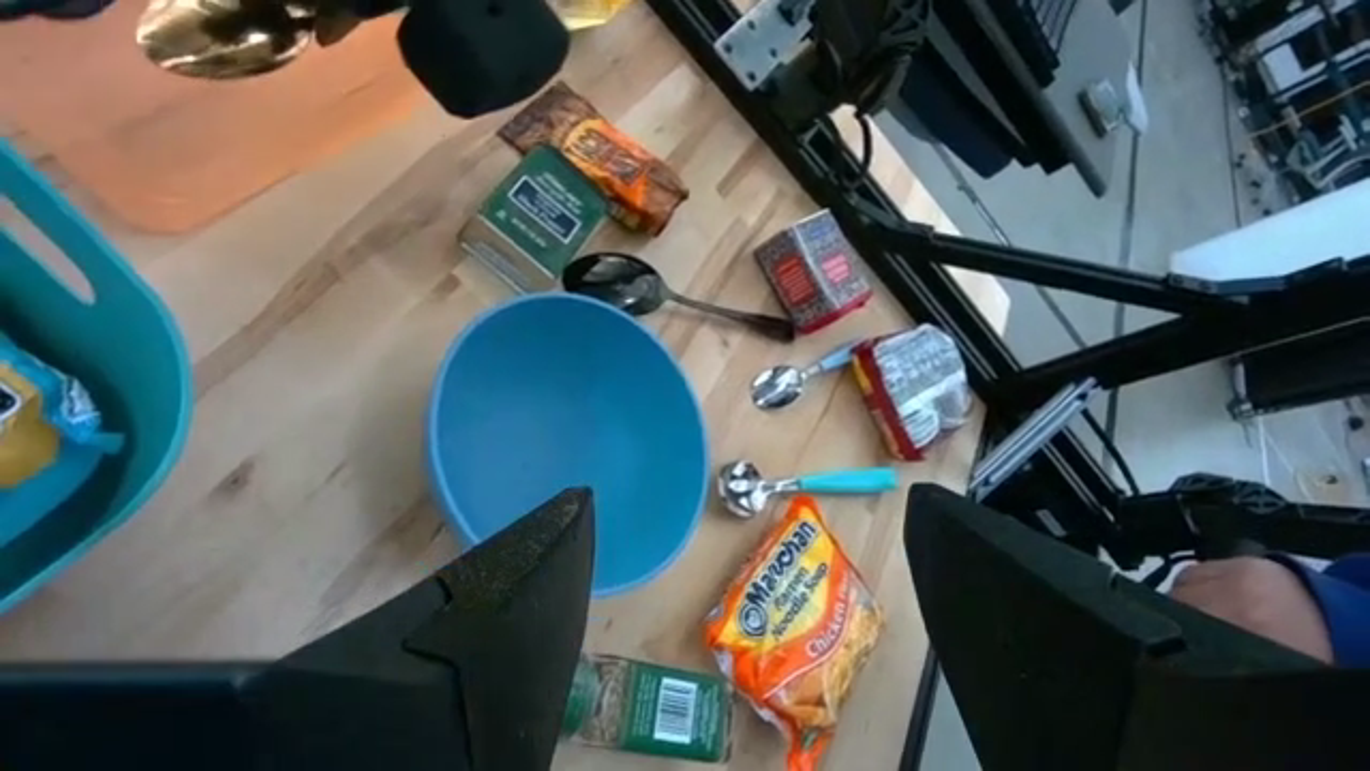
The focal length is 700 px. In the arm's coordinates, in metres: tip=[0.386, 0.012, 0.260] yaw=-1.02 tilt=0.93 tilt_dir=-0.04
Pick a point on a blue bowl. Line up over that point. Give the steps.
Blue bowl: at (564, 407)
Going straight down, the gripper lands at: (353, 615)
Error right in the picture: about 0.091 m
Error up in the picture: about 0.117 m
Picture right, in the arm's axes = (cos(yaw), sin(yaw)) = (cos(-1.02), sin(-1.02)) = (0.523, -0.852)
Picture up, in the arm's axes = (-sin(yaw), cos(yaw)) = (0.852, 0.523)
Move = error right * picture right + error up * picture up = 0.091 * (0.523, -0.852) + 0.117 * (0.852, 0.523) = (0.147, -0.016) m
Target = tip + move = (0.386, 0.012) + (0.147, -0.016) = (0.533, -0.004) m
Distance to move = sqrt(0.147^2 + (-0.016)^2) = 0.148 m
Lined up before moving (within 0.02 m)? 0.148 >= 0.02, so no
